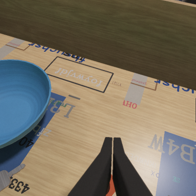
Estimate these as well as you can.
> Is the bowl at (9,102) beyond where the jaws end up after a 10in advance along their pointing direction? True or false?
False.
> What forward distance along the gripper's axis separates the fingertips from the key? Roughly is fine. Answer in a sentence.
That'd be 4in.
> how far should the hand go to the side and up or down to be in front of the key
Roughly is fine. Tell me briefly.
About 7in to the left and 4in down.
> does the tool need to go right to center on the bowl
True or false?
False.
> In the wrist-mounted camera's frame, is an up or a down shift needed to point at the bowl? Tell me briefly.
Up, as the camera sees it.
